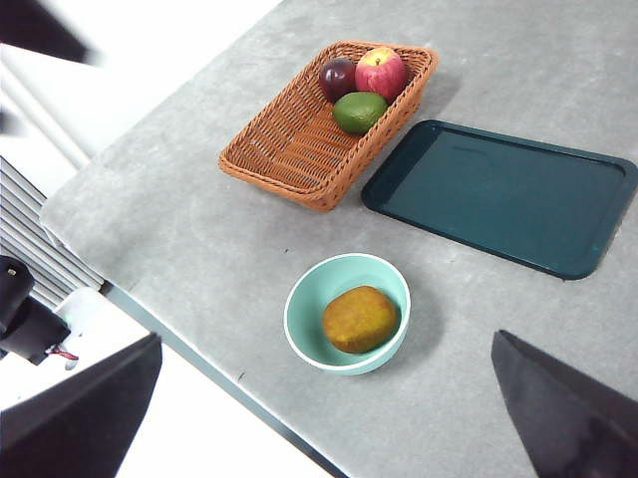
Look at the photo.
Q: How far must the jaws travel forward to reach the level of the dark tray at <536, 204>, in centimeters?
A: 35.3 cm.
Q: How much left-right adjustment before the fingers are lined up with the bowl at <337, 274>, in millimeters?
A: From here, 10 mm right.
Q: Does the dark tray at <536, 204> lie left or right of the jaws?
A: Going by the photo, right.
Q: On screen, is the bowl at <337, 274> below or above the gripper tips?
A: In the picture, the bowl at <337, 274> is above the gripper tips.
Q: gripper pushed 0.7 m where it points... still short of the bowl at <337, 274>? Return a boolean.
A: False
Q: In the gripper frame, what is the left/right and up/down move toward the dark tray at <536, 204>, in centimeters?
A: Move the gripper 22.1 cm right and 6.8 cm down.
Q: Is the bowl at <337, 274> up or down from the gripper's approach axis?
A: For pointing at the bowl at <337, 274>, the required vertical shift in the tool frame is down.
